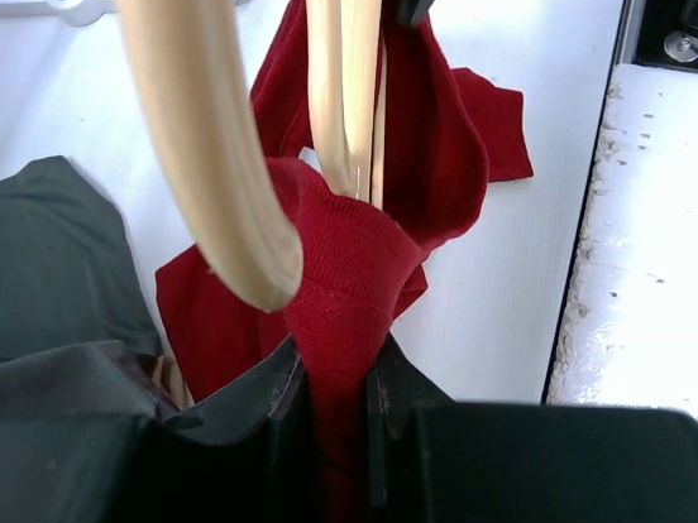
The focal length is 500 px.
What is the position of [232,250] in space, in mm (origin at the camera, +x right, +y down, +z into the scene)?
(-16, -1, 67)

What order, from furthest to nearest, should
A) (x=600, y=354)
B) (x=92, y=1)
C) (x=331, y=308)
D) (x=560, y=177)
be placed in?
(x=92, y=1) → (x=560, y=177) → (x=600, y=354) → (x=331, y=308)

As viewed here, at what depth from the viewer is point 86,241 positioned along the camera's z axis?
0.46 metres

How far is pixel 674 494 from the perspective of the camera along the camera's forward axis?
3.0cm

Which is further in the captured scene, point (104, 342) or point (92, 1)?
point (92, 1)

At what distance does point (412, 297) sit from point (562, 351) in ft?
0.41

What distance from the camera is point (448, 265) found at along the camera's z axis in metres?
0.41

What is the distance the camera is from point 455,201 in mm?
185

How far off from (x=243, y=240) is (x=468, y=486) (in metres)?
0.05

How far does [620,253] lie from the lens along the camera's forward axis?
1.270 ft

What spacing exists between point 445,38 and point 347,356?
16.67 inches

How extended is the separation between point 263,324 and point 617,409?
0.38 meters

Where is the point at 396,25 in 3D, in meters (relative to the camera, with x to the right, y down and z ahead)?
(0.015, -0.076, 0.160)

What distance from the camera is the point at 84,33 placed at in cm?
52.3

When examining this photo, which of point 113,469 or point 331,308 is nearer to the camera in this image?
point 113,469

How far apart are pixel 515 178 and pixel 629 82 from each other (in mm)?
127

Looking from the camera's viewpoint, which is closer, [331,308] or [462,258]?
[331,308]

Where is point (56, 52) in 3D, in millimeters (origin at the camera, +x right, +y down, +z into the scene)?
(-307, -220, 525)

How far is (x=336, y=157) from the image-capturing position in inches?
4.09

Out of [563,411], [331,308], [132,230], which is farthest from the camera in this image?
[132,230]

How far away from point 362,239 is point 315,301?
0.053 feet

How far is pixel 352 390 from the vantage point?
0.10 metres

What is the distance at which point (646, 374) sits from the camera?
366 millimetres
